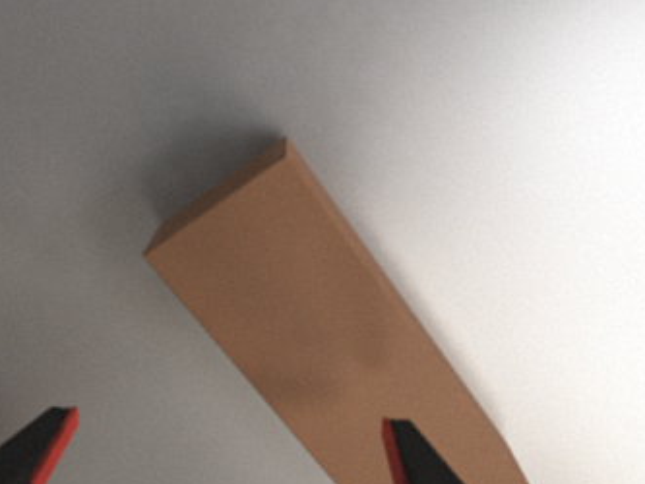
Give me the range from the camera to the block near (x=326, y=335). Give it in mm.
165 mm
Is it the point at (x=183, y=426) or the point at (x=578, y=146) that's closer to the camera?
The point at (x=578, y=146)
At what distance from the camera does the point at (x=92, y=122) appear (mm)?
164 mm
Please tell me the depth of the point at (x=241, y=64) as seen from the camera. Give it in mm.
161 mm
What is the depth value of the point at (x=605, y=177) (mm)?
181 mm
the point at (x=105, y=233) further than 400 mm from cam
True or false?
False
